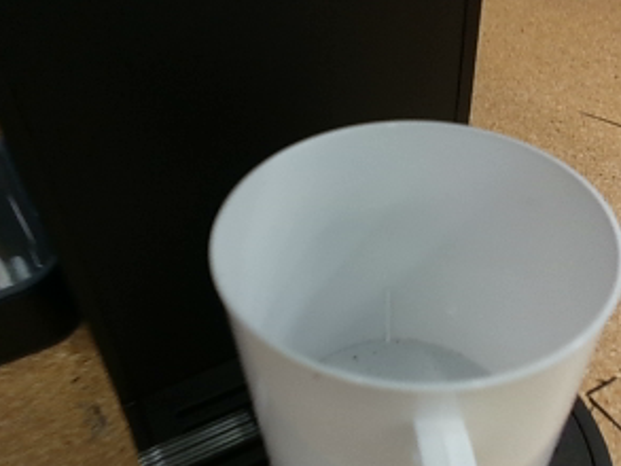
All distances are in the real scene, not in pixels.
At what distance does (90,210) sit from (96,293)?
0.083ft

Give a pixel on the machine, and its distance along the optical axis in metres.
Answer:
(219, 113), 0.148 metres

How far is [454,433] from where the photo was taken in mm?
94

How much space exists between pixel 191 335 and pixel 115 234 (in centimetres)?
4.4

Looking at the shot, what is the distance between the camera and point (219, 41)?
0.138m

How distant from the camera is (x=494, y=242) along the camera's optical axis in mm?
149

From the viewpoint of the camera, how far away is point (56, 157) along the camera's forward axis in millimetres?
138

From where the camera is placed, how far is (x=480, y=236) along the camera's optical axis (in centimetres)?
15.1

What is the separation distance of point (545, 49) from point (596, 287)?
336 mm

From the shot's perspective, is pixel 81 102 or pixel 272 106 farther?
pixel 272 106

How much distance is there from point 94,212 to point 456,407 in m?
0.095

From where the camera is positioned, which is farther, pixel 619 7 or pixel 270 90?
pixel 619 7

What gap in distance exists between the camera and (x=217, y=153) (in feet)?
0.506

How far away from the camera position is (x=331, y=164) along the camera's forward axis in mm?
145

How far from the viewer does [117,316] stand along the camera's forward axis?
0.170 metres

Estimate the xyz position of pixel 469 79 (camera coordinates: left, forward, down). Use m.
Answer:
(-0.043, 0.177, -0.042)

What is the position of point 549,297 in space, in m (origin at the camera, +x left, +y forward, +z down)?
(-0.051, 0.138, 0.014)

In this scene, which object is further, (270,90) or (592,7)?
(592,7)
